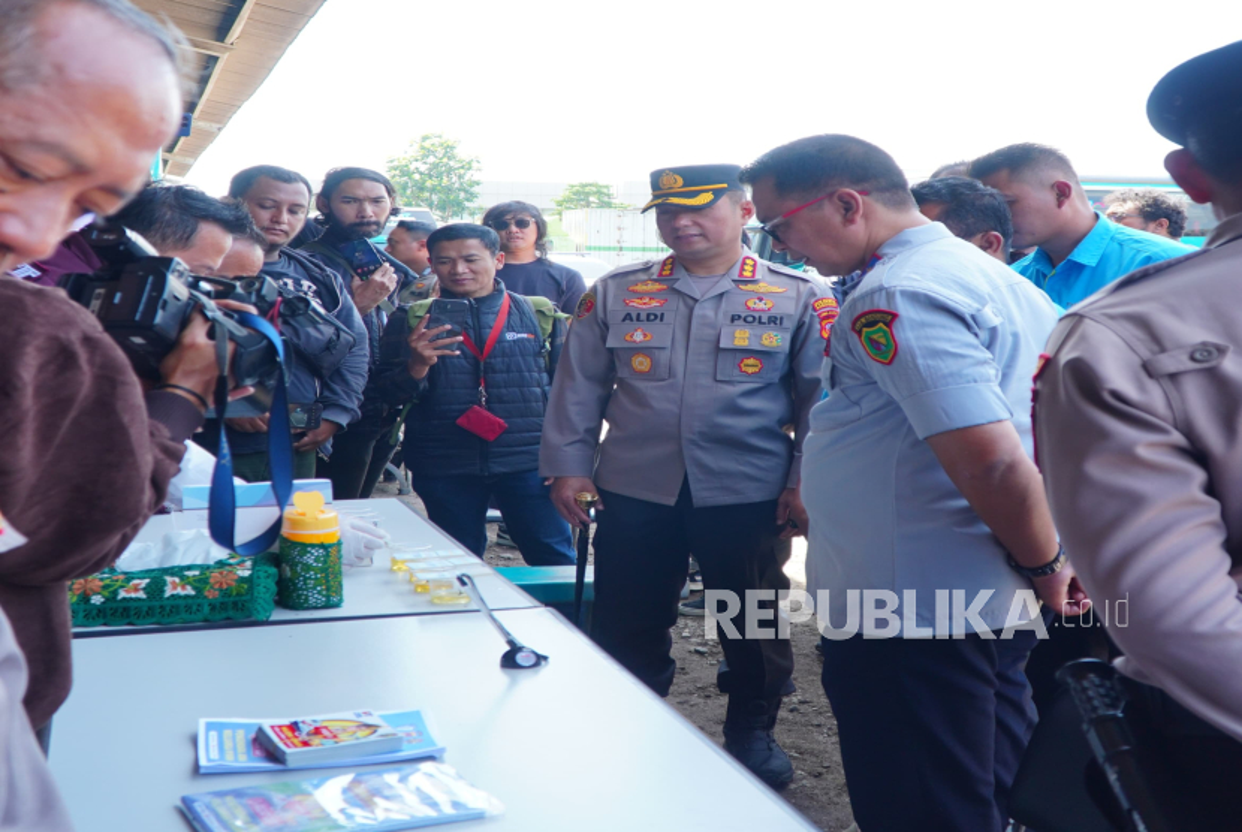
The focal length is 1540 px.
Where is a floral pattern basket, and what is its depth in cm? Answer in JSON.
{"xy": [177, 593], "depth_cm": 171.6}
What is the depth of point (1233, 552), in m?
1.161
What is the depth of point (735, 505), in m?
2.339
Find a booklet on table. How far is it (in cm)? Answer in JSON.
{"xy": [255, 756], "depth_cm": 135.8}
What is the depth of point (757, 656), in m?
2.416
